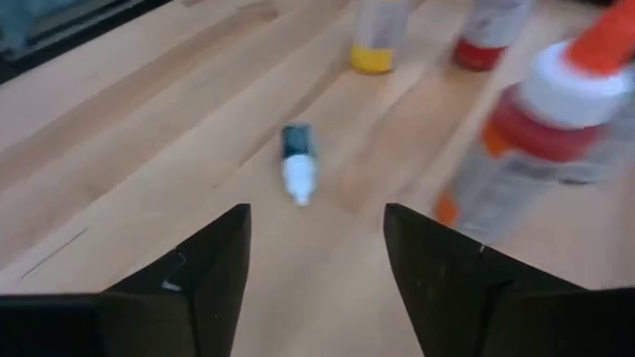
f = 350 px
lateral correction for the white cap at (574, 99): Right.
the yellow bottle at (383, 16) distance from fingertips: 17 centimeters.
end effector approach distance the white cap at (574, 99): 1 centimeter.
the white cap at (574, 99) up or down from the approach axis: Go up.
